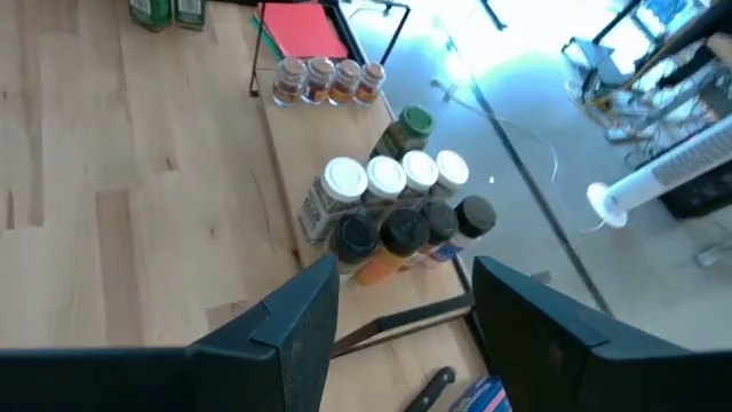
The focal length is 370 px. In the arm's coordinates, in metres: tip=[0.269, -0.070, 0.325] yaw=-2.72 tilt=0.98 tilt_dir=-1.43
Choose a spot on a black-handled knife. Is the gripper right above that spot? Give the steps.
Black-handled knife: pixel (438, 387)
Going straight down, the gripper lands at: (259, 390)
Offset right in the image ≈ 0.208 m
Offset up in the image ≈ 0.012 m
Image right, in the arm's axes = (cos(yaw), sin(yaw)) = (cos(-2.72), sin(-2.72)) = (-0.912, -0.409)
Image up, in the arm's axes = (-sin(yaw), cos(yaw)) = (0.409, -0.912)
Move = offset right × image right + offset up × image up = 0.208 × (-0.912, -0.409) + 0.012 × (0.409, -0.912) = (-0.185, -0.096) m
Target = tip + move = (0.269, -0.070) + (-0.185, -0.096) = (0.084, -0.166) m
Distance to move = √((-0.185)² + (-0.096)²) = 0.208 m
Lined up (within 0.02 m)? 0.208 ≥ 0.02, so no
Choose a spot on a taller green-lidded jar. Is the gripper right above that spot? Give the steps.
Taller green-lidded jar: pixel (407, 132)
Going straight down, the gripper lands at: (259, 390)
Offset right in the image ≈ 0.114 m
Offset up in the image ≈ 0.273 m
Image right, in the arm's axes = (cos(yaw), sin(yaw)) = (cos(-2.72), sin(-2.72)) = (-0.912, -0.409)
Image up, in the arm's axes = (-sin(yaw), cos(yaw)) = (0.409, -0.912)
Move = offset right × image right + offset up × image up = 0.114 × (-0.912, -0.409) + 0.273 × (0.409, -0.912) = (0.008, -0.296) m
Target = tip + move = (0.269, -0.070) + (0.008, -0.296) = (0.277, -0.366) m
Distance to move = √(0.008² + (-0.296)²) = 0.296 m
Lined up (within 0.02 m)? 0.296 ≥ 0.02, so no
